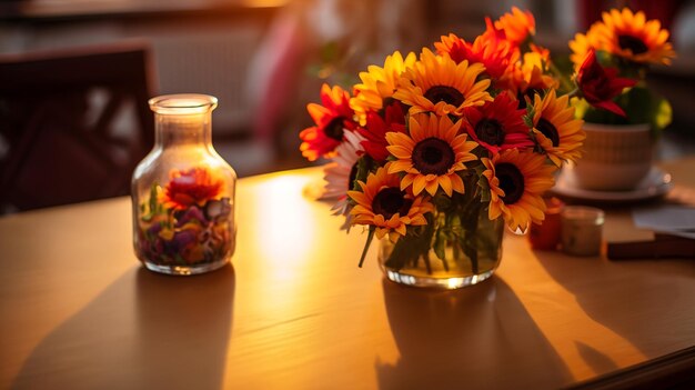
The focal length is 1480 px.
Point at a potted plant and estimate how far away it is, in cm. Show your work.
Pixel: (618, 99)
Endpoints: (612, 190), (625, 8)
Apparent size = √((625 − 612)² + (190 − 8)²) = 182 px
Physical size ≈ 22.8 cm
Depth = focal length × physical size ÷ apparent size = 1480 × 22.8 ÷ 182 = 185.4 cm
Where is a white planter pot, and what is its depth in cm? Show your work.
Pixel: (614, 157)
Endpoints: (576, 179), (651, 136)
Apparent size = √((651 − 576)² + (179 − 136)²) = 86 px
Physical size ≈ 11.3 cm
Depth = focal length × physical size ÷ apparent size = 1480 × 11.3 ÷ 86 = 194.5 cm
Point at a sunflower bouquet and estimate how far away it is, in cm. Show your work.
Pixel: (446, 148)
Endpoints: (346, 223), (551, 72)
Apparent size = √((551 − 346)² + (223 − 72)²) = 255 px
Physical size ≈ 26.4 cm
Depth = focal length × physical size ÷ apparent size = 1480 × 26.4 ÷ 255 = 153.2 cm
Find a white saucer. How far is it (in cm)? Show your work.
Pixel: (640, 192)
Endpoints: (551, 189), (672, 187)
Apparent size = √((672 − 551)² + (189 − 187)²) = 121 px
Physical size ≈ 16.2 cm
Depth = focal length × physical size ÷ apparent size = 1480 × 16.2 ÷ 121 = 198.1 cm
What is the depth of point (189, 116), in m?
1.658
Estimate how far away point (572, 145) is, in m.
1.520
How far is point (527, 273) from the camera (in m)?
1.701
